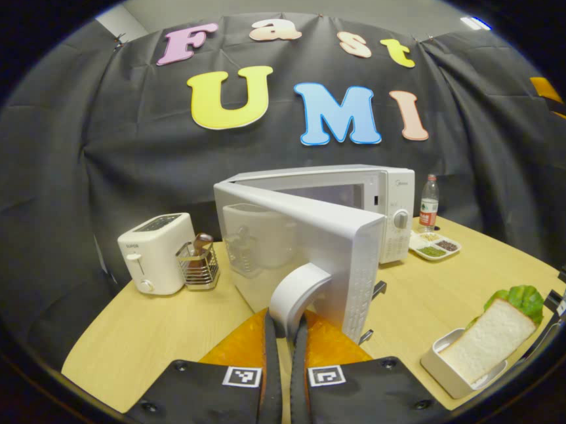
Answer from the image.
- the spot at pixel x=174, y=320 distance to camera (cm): 35.0
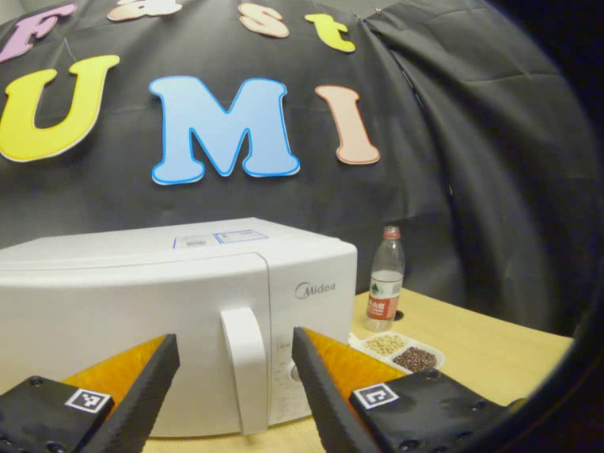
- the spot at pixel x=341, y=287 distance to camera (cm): 18.8
